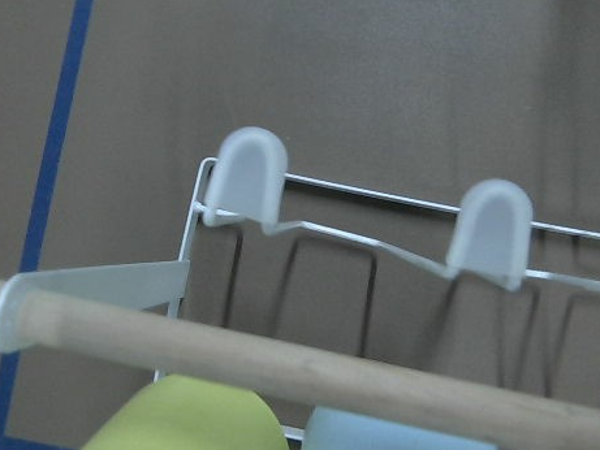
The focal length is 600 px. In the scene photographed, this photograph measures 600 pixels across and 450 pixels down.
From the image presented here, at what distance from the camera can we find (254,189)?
0.165m

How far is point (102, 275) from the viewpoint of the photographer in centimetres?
20.5

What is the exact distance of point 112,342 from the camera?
150mm

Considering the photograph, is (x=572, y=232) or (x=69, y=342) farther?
(x=572, y=232)

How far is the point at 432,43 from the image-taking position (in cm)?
32.1

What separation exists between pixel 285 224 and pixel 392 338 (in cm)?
8.2

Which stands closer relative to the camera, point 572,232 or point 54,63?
point 572,232

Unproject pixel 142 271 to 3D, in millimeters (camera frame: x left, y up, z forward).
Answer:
(64, -19, 247)

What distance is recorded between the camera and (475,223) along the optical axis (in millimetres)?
160

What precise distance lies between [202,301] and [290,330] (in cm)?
5.0

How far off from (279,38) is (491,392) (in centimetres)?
23.9

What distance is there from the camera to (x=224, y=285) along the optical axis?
32.1 centimetres

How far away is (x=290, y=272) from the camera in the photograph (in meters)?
0.319

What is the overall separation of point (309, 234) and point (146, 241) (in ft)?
0.287

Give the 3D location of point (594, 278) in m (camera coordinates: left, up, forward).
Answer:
(-0.153, -0.028, 0.308)

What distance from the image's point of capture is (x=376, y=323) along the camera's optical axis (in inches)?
12.37

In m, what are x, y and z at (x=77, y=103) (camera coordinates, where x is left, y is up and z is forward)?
(0.122, 0.067, 0.333)

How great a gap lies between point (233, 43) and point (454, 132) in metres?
0.129

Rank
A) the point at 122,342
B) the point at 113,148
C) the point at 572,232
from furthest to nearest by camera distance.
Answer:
the point at 113,148
the point at 572,232
the point at 122,342

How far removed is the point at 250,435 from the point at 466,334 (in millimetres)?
146

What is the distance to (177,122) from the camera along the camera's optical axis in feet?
1.078

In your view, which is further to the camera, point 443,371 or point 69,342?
point 443,371

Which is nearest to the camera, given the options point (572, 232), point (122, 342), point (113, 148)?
point (122, 342)
